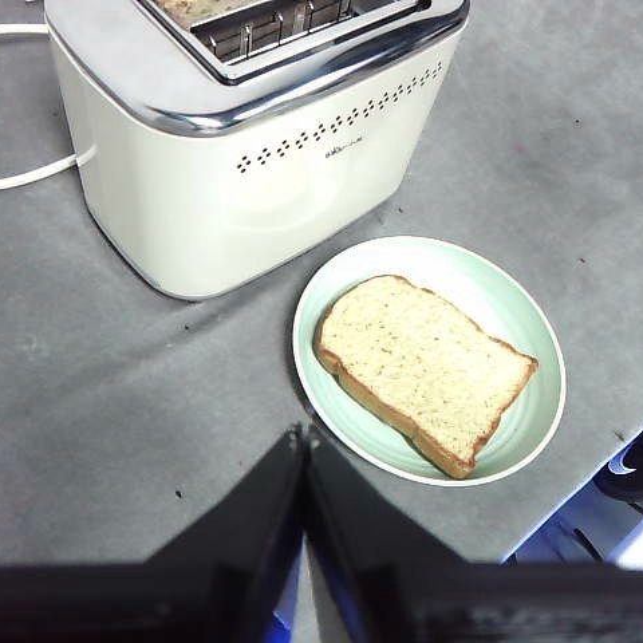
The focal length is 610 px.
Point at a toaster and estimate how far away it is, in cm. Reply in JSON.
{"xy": [241, 130], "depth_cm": 30.8}
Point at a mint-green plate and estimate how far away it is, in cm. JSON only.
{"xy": [441, 267], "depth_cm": 48.8}
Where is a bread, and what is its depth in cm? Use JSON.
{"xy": [407, 355], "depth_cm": 43.0}
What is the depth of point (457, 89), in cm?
62.8
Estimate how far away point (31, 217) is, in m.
0.475
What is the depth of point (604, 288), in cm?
52.1
